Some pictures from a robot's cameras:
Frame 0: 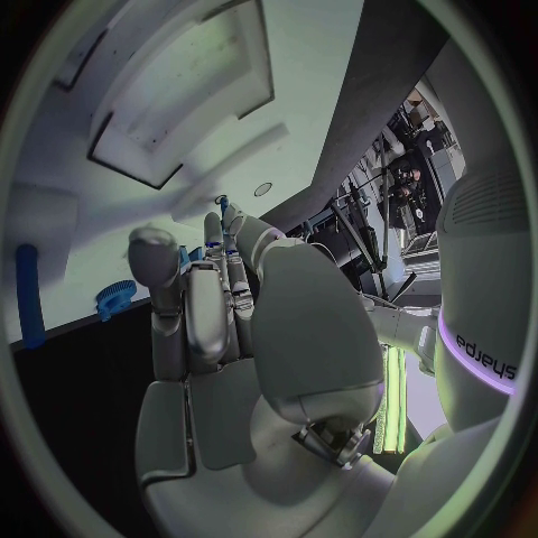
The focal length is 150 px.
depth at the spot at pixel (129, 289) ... 15.9 centimeters.
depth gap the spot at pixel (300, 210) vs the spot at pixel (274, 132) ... 30.2 centimeters.
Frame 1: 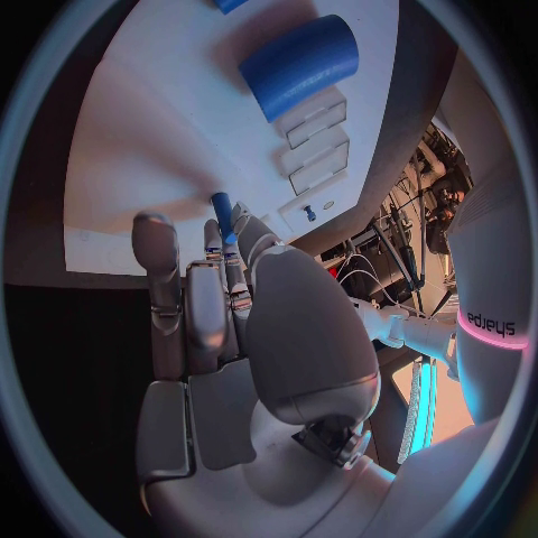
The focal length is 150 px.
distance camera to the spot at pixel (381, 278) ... 124.2 centimeters.
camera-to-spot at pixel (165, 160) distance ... 8.8 centimeters.
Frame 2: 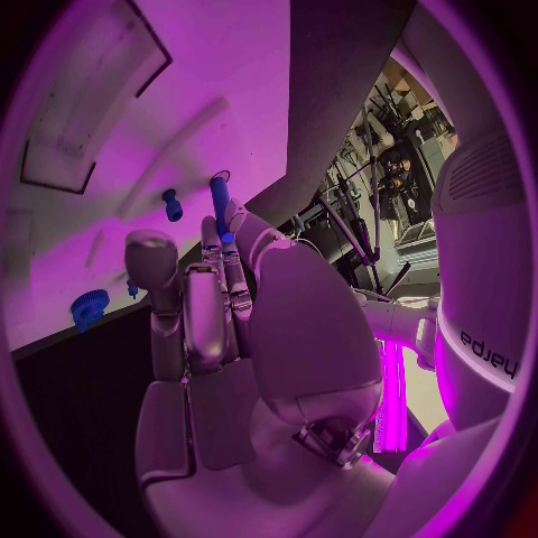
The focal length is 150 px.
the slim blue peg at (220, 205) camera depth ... 12.6 centimeters.
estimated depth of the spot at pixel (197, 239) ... 23.8 centimeters.
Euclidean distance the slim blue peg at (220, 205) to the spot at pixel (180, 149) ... 5.3 centimeters.
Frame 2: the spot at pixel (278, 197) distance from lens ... 32.1 centimeters.
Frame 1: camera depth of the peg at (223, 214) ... 12.6 centimeters.
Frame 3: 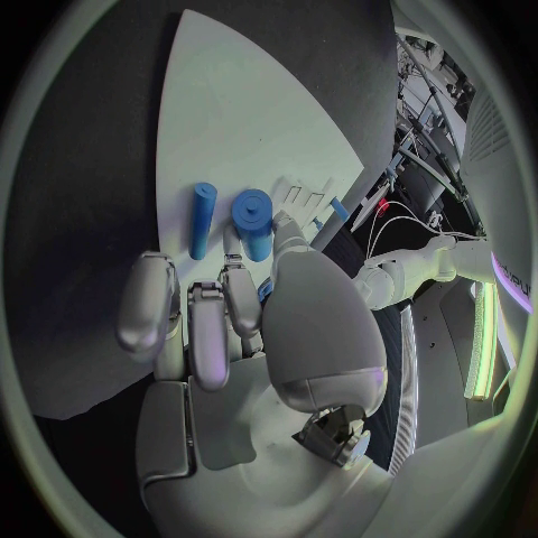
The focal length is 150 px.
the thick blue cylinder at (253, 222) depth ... 11.3 centimeters.
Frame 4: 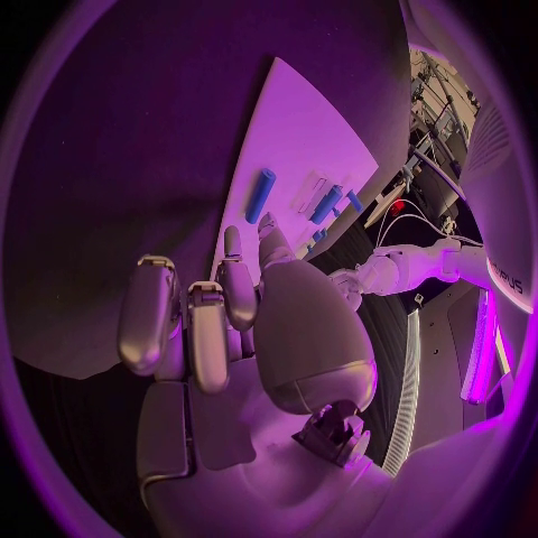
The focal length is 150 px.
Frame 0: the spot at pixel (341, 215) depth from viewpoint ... 57.7 centimeters.
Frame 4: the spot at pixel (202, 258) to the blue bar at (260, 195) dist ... 10.1 centimeters.
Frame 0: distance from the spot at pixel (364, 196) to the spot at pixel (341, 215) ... 90.5 centimeters.
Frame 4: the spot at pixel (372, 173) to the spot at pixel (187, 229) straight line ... 43.3 centimeters.
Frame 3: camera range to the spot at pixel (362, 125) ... 15.9 centimeters.
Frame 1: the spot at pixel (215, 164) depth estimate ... 11.3 centimeters.
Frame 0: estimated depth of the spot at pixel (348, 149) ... 18.8 centimeters.
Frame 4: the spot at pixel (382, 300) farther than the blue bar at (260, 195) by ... 154.1 centimeters.
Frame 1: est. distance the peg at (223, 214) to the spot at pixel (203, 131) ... 5.7 centimeters.
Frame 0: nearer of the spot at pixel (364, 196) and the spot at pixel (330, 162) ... The spot at pixel (330, 162).
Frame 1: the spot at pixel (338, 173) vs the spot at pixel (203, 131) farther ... The spot at pixel (338, 173).
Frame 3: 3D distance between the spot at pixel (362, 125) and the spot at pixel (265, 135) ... 18.6 centimeters.
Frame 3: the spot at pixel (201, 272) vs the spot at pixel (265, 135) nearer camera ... The spot at pixel (265, 135).
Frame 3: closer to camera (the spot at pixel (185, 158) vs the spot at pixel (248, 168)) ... The spot at pixel (185, 158).
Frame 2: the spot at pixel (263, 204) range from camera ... 30.1 centimeters.
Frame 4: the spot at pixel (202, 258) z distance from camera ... 18.5 centimeters.
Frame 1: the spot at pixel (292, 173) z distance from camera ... 13.3 centimeters.
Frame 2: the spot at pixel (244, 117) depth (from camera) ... 9.4 centimeters.
